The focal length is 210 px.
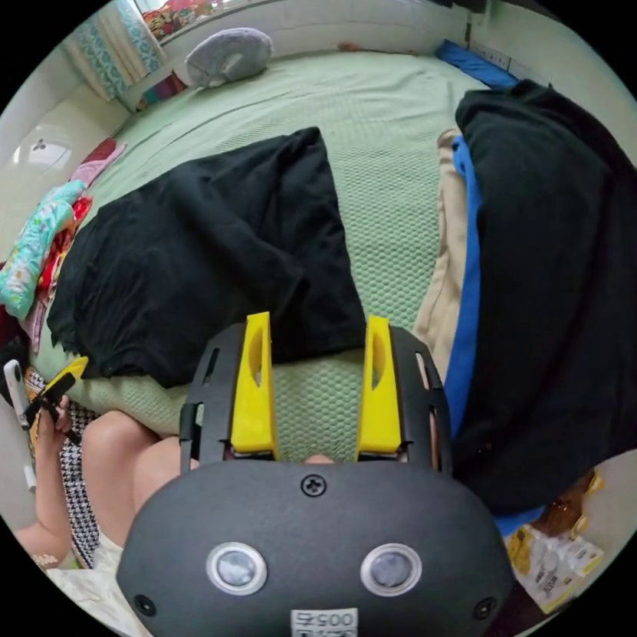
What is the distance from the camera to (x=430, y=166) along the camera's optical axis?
0.223 meters

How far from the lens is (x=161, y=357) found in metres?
0.202

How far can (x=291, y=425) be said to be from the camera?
0.183m

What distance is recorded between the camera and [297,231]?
216 mm

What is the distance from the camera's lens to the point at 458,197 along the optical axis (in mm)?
147

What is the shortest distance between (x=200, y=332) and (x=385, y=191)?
0.863 ft

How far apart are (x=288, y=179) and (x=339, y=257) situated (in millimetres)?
128

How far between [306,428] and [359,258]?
6.78 inches

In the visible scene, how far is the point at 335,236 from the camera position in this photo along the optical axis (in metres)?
0.213

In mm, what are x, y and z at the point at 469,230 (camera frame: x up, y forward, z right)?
(52, 102, 89)

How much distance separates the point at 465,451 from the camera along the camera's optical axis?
0.061m

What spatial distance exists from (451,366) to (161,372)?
27.1 cm

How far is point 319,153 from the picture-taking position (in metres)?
0.249

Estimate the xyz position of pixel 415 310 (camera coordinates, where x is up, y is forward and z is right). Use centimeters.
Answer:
(0.8, 18.9, 9.1)

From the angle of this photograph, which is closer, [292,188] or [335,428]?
[335,428]

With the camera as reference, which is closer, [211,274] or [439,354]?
[439,354]

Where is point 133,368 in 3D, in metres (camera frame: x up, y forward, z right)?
(-0.063, 0.210, -0.238)

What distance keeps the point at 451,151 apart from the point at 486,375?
8.88 inches

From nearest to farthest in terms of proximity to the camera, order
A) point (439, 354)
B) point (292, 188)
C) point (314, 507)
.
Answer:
point (314, 507) → point (439, 354) → point (292, 188)

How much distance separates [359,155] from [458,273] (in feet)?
0.747

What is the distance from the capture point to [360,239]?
21.3 centimetres

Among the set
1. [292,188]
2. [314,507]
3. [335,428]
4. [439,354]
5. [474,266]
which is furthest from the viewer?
[292,188]

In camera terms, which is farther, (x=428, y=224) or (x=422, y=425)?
(x=428, y=224)
